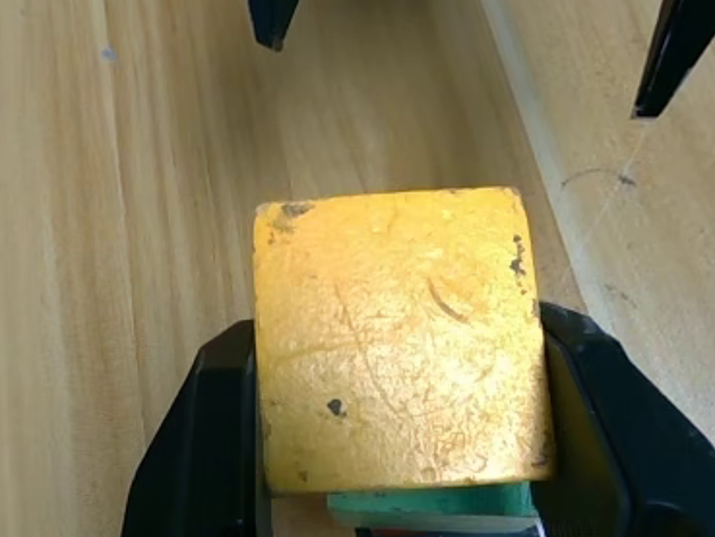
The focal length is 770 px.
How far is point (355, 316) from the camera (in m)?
0.11
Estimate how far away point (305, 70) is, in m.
0.27
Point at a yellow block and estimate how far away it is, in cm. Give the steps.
Location: (400, 342)
Endpoints: (389, 194), (410, 488)
Size in the image = sqrt((410 - 389)^2 + (488 - 194)^2) = 295 px
Physical size: about 4.2 cm
Distance from the camera = focal length * physical size / size in the image = 770 * 4.2 / 295 = 11.0 cm
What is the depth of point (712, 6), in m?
0.14
